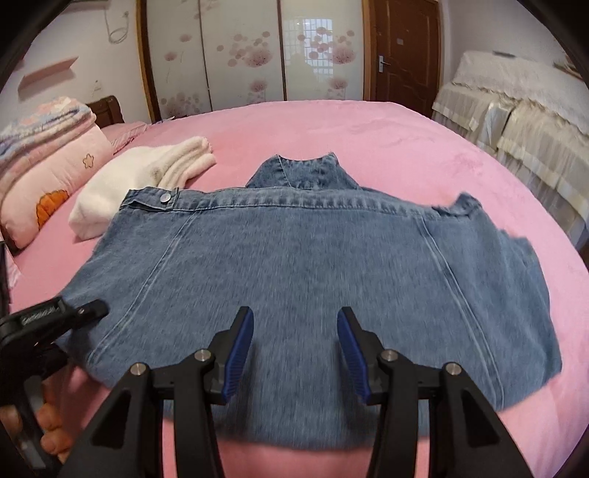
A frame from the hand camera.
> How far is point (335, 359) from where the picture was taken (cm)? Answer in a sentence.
From the viewpoint of this photo, point (335, 359) is 14.1cm away.
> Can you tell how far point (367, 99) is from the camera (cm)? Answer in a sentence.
From the lens, point (367, 99) is about 166.9cm away.
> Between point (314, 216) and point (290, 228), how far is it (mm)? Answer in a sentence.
The actual distance between point (290, 228) and point (314, 216) is close to 32mm.
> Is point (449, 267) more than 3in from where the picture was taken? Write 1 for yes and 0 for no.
1
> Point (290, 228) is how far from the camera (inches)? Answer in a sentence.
Seen from the camera, point (290, 228) lies at a depth of 9.1in.
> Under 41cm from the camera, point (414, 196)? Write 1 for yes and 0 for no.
1
